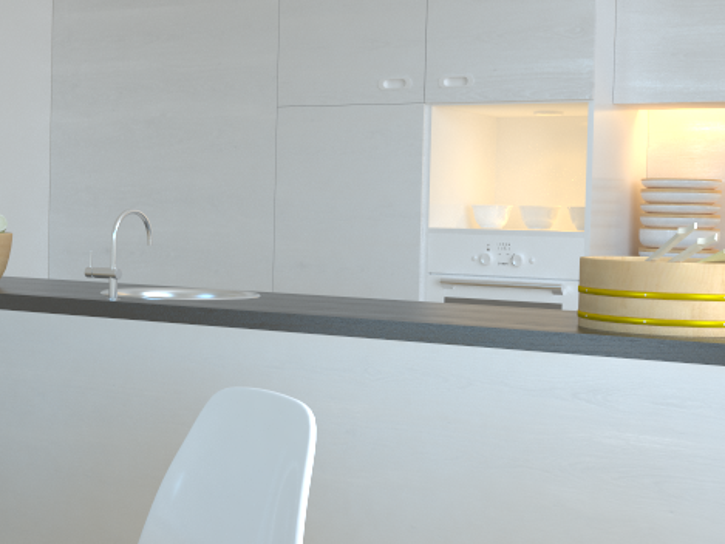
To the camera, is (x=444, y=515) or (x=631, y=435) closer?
(x=631, y=435)

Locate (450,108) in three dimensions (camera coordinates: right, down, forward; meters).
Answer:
(0.31, -0.58, 4.86)

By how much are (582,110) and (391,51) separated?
69cm

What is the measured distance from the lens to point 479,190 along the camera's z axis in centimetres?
512

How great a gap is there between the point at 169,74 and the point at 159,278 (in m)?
0.79

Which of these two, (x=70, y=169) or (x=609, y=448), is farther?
(x=70, y=169)

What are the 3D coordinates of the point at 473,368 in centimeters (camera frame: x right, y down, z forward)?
(22, 19, 269)

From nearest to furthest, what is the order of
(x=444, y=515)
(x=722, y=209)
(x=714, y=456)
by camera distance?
(x=714, y=456)
(x=444, y=515)
(x=722, y=209)

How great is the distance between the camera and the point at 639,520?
254 centimetres

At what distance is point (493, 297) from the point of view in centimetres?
464

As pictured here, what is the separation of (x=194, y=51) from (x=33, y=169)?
86cm

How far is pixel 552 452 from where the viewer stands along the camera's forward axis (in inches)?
103

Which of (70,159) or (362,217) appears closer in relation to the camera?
(362,217)

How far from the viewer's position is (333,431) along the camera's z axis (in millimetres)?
2847

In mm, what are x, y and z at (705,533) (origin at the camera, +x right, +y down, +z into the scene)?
(610, 467, 2482)

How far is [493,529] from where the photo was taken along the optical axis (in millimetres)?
2678

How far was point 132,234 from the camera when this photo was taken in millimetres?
5359

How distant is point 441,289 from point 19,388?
1.84m

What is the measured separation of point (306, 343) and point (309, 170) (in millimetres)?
2148

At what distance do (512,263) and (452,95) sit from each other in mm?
610

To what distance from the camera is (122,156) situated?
5371 mm

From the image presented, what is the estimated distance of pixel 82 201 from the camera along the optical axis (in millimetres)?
5475

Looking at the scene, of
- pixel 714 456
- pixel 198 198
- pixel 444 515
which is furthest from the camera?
pixel 198 198
